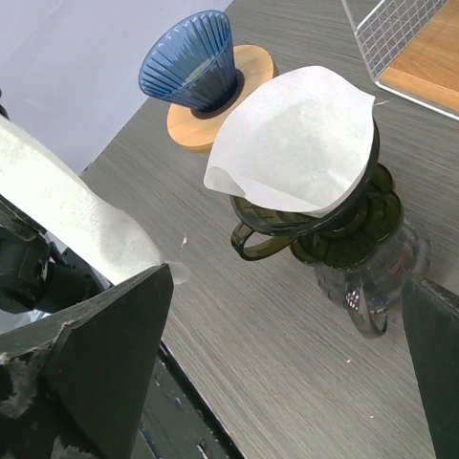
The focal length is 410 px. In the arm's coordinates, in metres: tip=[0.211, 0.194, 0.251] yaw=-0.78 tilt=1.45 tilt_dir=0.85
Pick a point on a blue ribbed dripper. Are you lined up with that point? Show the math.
Blue ribbed dripper: at (186, 76)
Where the gripper would land if it went straight down: (421, 390)
Gap right in the image ≈ -0.127 m
Gap up in the image ≈ 0.241 m
Image right, in the arm's axes = (cos(yaw), sin(yaw)) = (cos(-0.78), sin(-0.78)) = (0.711, -0.703)
Image up, in the arm's axes = (-sin(yaw), cos(yaw)) = (0.703, 0.711)
Move = gap right · image right + gap up · image up = -0.127 · (0.711, -0.703) + 0.241 · (0.703, 0.711) = (0.079, 0.261) m
Target = tip + move = (0.211, 0.194) + (0.079, 0.261) = (0.290, 0.455) m
Length of the move = √(0.079² + 0.261²) = 0.273 m
Lined up (within 0.02 m)? 0.273 ≥ 0.02, so no
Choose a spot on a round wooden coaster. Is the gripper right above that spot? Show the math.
Round wooden coaster: at (192, 129)
Where the gripper would land if it went straight down: (421, 390)
Gap right in the image ≈ -0.141 m
Gap up in the image ≈ 0.212 m
Image right, in the arm's axes = (cos(yaw), sin(yaw)) = (cos(-0.78), sin(-0.78)) = (0.711, -0.703)
Image up, in the arm's axes = (-sin(yaw), cos(yaw)) = (0.703, 0.711)
Move = gap right · image right + gap up · image up = -0.141 · (0.711, -0.703) + 0.212 · (0.703, 0.711) = (0.049, 0.250) m
Target = tip + move = (0.211, 0.194) + (0.049, 0.250) = (0.260, 0.444) m
Length of the move = √(0.049² + 0.250²) = 0.255 m
Lined up (within 0.02 m)? 0.255 ≥ 0.02, so no
